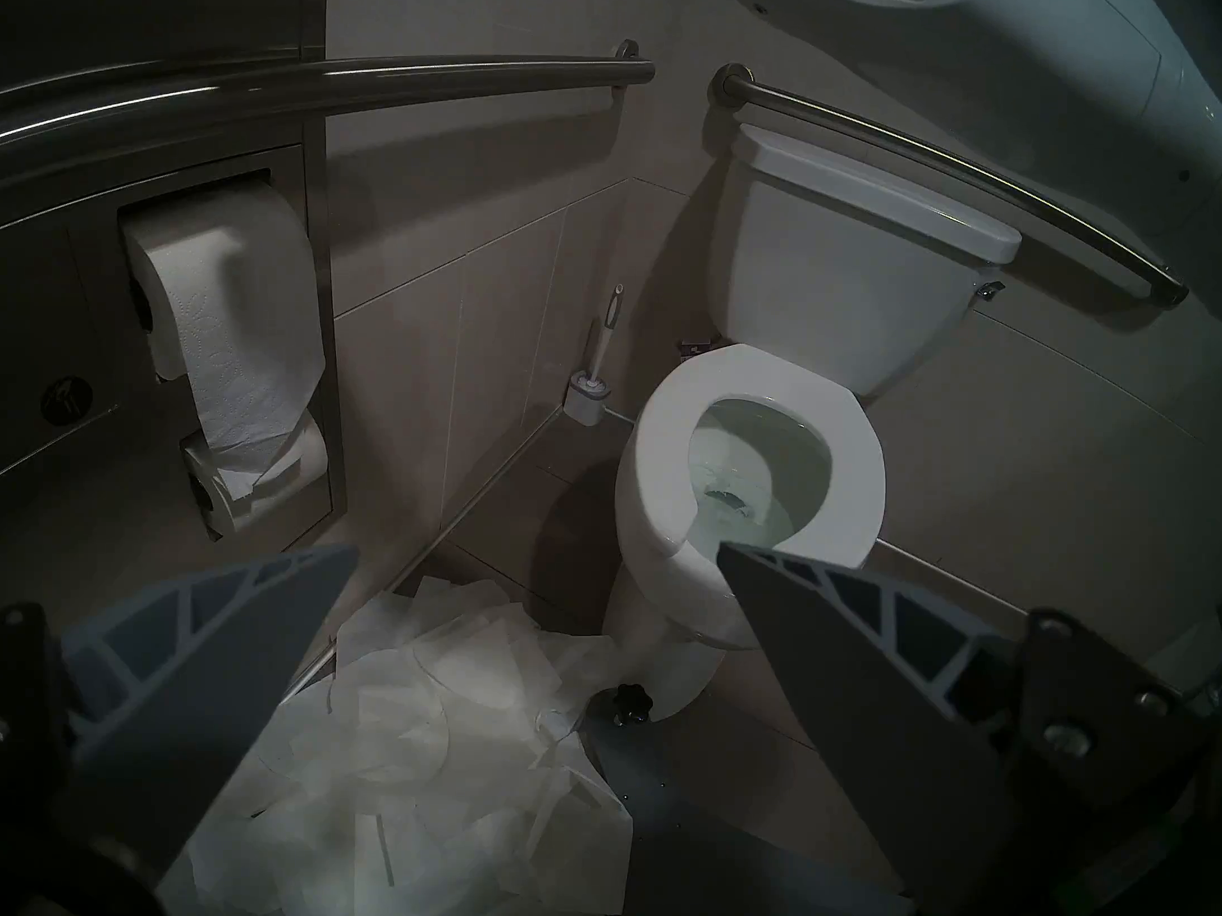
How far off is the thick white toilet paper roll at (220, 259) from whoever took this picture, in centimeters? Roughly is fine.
The depth is 36 cm.

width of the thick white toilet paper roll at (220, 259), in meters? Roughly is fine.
About 0.13 m.

